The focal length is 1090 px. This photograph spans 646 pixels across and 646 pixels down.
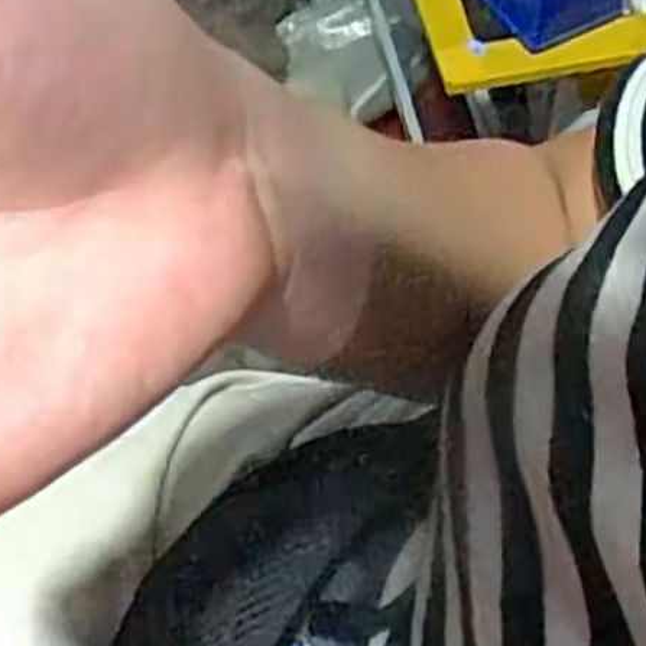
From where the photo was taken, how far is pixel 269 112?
0.684 feet

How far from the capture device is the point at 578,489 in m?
0.219

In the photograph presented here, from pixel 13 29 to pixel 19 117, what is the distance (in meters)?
0.013

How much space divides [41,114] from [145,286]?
32mm

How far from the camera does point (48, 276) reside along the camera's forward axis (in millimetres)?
172

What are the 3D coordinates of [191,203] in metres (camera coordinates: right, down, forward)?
(-0.021, -0.019, 0.178)

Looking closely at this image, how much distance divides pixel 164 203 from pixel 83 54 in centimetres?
2.8

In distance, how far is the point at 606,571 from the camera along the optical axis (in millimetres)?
207

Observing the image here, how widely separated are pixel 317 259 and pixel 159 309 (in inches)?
1.86

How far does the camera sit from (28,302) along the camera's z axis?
17.1 centimetres

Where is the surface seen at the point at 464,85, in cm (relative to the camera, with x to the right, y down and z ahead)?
(6.4, -10.8, 49.0)

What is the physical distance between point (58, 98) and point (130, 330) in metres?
0.038

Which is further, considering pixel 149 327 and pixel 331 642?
pixel 331 642

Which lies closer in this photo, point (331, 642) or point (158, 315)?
point (158, 315)

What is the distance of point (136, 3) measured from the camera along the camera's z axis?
0.169 m

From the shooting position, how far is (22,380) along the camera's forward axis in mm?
171

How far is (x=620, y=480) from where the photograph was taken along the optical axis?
211 millimetres

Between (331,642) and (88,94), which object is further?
(331,642)

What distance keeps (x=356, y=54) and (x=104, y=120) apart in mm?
1395

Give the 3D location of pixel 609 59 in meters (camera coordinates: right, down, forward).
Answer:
(0.134, -0.124, 0.496)

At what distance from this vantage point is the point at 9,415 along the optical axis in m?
0.170
